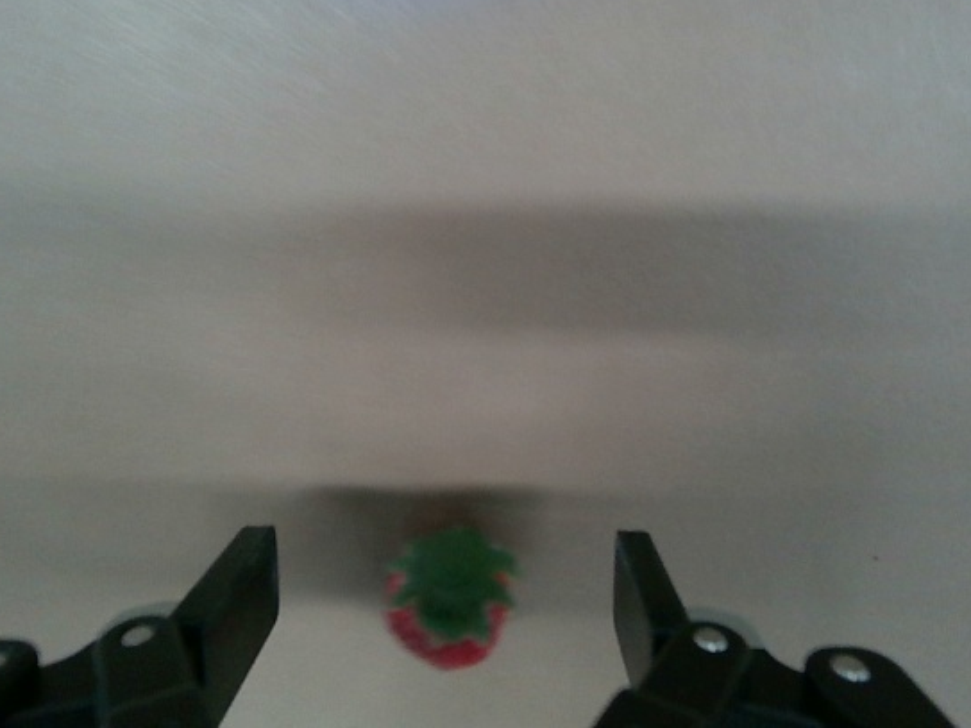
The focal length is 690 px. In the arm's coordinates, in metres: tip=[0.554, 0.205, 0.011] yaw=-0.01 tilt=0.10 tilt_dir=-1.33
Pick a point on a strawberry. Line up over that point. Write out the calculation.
Strawberry: pixel (446, 589)
Spot straight below the gripper: (451, 528)
Error right in the picture ≈ -0.002 m
Error up in the picture ≈ -0.009 m
Picture right, in the arm's axes = (cos(yaw), sin(yaw)) = (cos(-0.01), sin(-0.01)) = (1.000, -0.010)
Picture up, in the arm's axes = (-sin(yaw), cos(yaw)) = (0.010, 1.000)
Move = error right · picture right + error up · picture up = -0.002 · (1.000, -0.010) + (-0.009) · (0.010, 1.000) = (-0.002, -0.009) m
Target = tip + move = (0.554, 0.205) + (-0.002, -0.009) = (0.552, 0.196) m
Length of the move = √((-0.002)² + (-0.009)²) = 0.009 m
Lined up to begin with (within 0.02 m)? 0.009 < 0.02, so yes
